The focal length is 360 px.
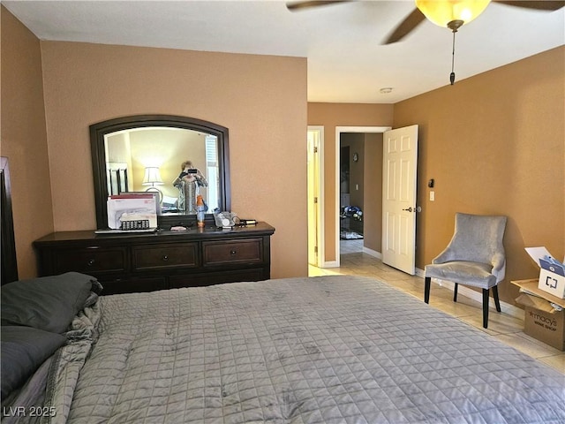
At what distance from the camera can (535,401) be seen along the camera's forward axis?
1033mm

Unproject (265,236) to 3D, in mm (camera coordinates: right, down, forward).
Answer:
(-139, 196, 2891)

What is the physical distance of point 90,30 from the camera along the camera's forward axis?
2586 millimetres

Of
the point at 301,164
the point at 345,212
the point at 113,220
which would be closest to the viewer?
the point at 113,220

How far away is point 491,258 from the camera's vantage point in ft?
11.6

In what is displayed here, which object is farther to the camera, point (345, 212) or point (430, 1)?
point (345, 212)

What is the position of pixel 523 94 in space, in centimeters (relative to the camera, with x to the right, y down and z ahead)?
(223, -108, 330)

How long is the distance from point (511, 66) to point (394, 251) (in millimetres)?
2779

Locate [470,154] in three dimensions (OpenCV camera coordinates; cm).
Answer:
(208, -64, 396)

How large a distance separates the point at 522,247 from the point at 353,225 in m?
5.20

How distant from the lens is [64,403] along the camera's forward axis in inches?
39.5

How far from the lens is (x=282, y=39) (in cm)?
278

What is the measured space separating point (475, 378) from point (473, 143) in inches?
134

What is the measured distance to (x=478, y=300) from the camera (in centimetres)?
392

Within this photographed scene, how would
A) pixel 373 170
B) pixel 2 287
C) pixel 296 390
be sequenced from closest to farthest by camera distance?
1. pixel 296 390
2. pixel 2 287
3. pixel 373 170

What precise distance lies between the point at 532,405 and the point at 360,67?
10.5ft

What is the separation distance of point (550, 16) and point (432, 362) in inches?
101

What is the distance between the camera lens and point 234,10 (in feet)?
7.48

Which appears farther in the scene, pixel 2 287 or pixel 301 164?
pixel 301 164

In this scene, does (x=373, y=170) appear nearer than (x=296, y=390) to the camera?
No

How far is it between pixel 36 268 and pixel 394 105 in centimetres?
490

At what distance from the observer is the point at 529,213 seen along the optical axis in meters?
3.28

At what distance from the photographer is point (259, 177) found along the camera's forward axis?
3.27 m
